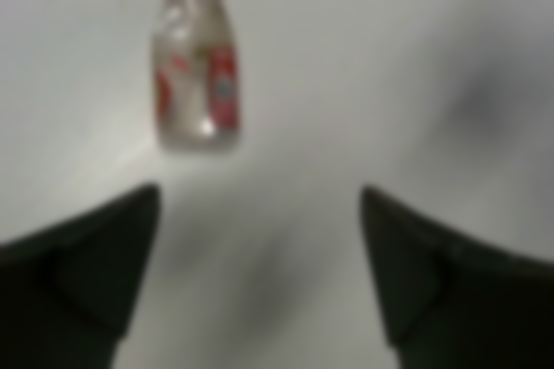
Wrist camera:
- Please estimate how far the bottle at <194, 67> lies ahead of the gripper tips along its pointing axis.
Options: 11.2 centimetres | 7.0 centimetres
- 11.2 centimetres
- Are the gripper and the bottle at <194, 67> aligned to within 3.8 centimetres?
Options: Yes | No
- No
